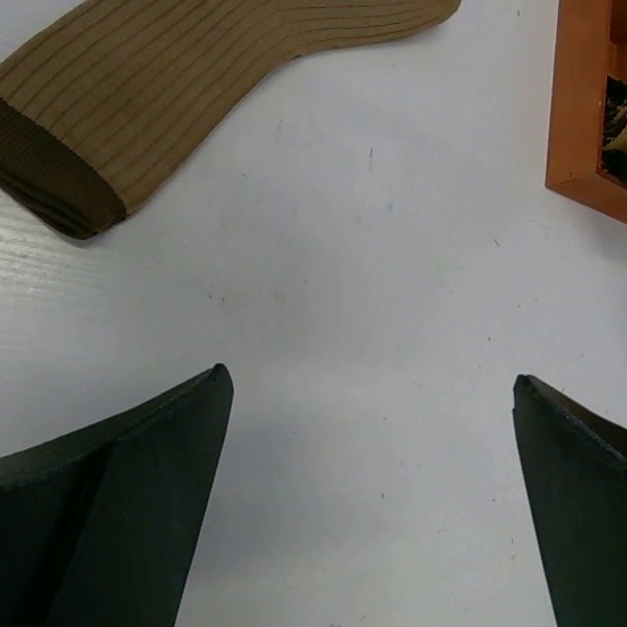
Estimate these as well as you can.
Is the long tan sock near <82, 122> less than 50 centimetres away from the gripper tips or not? Yes
